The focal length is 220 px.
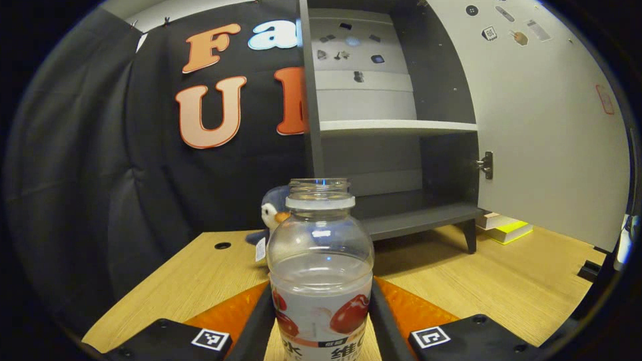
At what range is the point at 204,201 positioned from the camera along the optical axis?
29.61 inches

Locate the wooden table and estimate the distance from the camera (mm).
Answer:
(481, 283), 280 mm

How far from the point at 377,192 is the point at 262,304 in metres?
0.560

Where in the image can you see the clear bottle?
[321, 276]

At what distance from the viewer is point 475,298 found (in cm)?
24.5

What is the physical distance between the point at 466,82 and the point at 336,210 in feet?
1.612

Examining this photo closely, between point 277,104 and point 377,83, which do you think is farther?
point 277,104

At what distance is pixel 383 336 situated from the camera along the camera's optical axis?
75mm

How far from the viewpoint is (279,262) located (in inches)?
4.15

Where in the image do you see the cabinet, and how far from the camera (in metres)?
(375, 96), 0.604 metres

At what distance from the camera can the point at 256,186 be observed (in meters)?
0.770

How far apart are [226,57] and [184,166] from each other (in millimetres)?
554

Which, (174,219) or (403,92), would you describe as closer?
(403,92)

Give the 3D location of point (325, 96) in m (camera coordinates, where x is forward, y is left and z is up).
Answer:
(0.589, -0.015, 0.285)

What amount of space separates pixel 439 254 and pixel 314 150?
412 mm

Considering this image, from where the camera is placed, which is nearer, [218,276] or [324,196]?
[324,196]

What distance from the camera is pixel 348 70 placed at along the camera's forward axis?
590mm

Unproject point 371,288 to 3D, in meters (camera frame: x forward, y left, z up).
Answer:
(0.120, -0.033, -0.079)

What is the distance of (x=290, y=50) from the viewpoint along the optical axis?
73.8cm

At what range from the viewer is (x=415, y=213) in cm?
41.1
